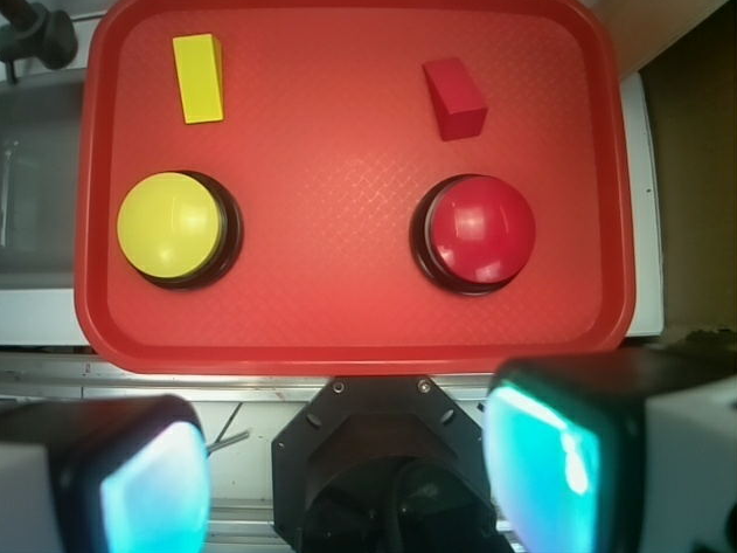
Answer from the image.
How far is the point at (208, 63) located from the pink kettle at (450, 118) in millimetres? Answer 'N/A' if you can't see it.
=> N/A
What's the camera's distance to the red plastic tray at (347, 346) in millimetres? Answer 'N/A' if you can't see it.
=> Around 296 millimetres.
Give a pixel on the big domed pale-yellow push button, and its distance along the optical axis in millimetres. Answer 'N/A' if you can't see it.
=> (172, 226), 255 millimetres
